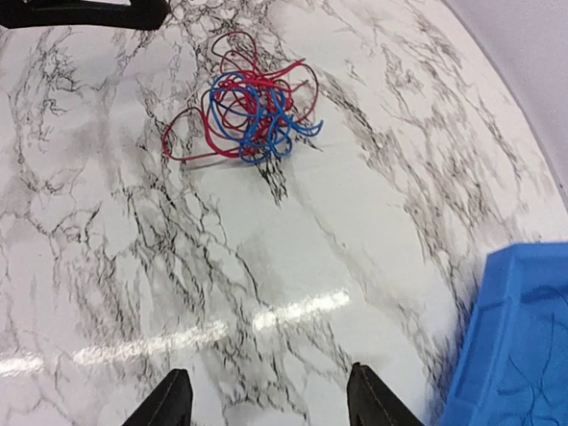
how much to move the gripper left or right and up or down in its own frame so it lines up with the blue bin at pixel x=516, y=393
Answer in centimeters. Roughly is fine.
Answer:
Move 21 centimeters to the right and 13 centimeters down.
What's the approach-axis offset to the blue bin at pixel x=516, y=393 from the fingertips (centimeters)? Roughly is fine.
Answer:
Around 5 centimeters forward.
